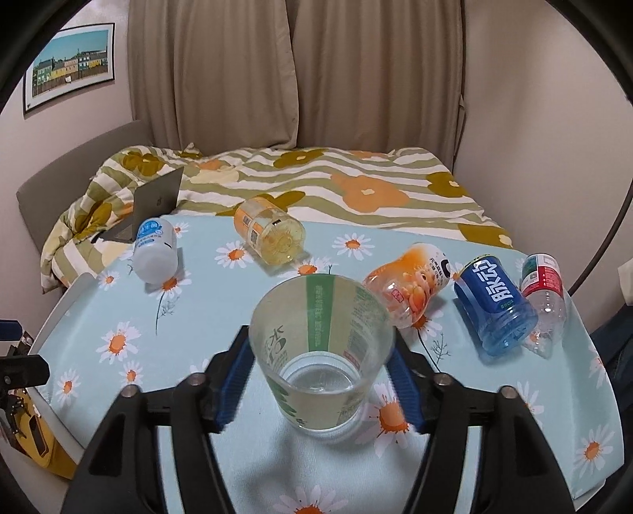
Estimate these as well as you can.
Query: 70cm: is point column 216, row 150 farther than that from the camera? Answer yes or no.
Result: yes
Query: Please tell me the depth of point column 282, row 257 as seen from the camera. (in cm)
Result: The depth is 28.1cm.
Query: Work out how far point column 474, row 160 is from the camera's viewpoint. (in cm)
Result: 98.8cm, roughly.
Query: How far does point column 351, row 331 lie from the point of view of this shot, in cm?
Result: The camera is 13.9cm from point column 351, row 331.
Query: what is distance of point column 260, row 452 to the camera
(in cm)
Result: Around 13.7cm.
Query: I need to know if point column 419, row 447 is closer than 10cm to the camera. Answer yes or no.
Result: no
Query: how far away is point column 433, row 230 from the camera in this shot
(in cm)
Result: Its depth is about 51.1cm.
